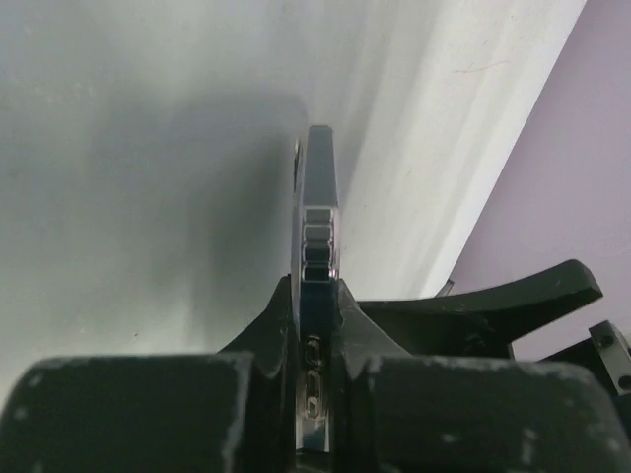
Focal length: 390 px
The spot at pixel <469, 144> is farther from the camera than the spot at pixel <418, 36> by seventeen centimetres.
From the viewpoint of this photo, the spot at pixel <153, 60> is nine centimetres away.
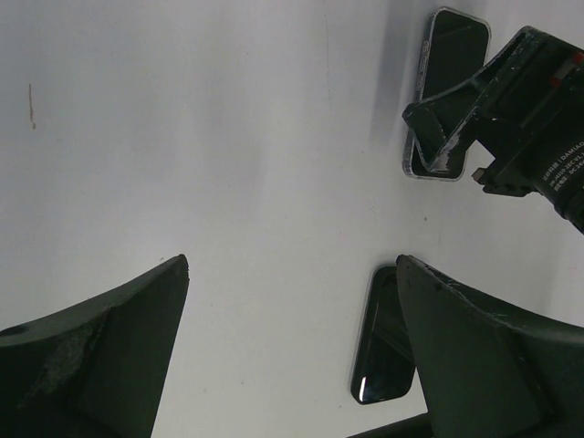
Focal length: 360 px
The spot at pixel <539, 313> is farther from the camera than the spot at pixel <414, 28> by twenty centimetres.
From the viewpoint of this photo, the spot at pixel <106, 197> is twenty-three centimetres away.
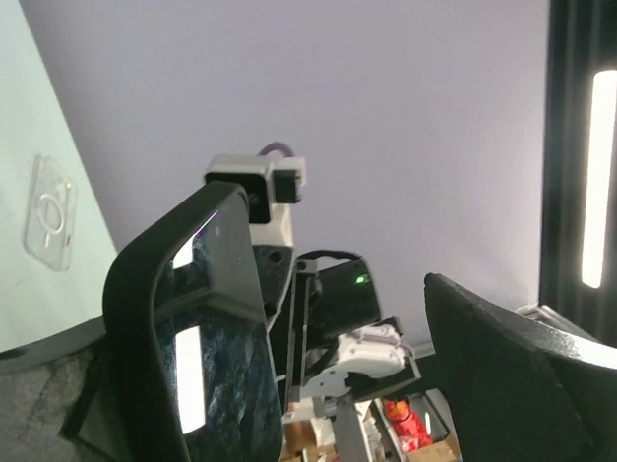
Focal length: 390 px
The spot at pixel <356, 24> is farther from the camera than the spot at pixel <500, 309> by sixty-one centimetres.
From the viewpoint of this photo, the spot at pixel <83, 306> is fifty-four centimetres away.
